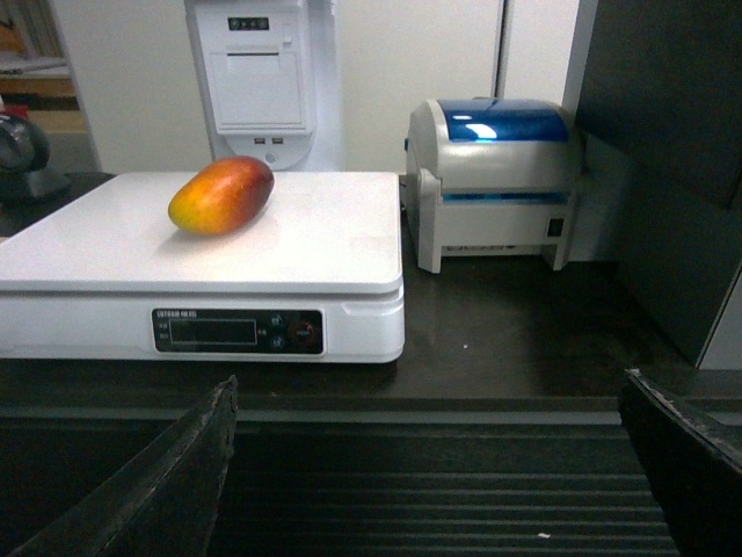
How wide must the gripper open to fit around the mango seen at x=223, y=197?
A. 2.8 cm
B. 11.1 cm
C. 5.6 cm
C

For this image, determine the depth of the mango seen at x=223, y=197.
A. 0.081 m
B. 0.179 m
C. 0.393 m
C

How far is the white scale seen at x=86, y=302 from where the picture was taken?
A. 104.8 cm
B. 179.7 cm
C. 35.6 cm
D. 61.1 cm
C

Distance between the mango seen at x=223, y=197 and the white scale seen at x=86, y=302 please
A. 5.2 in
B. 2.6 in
A

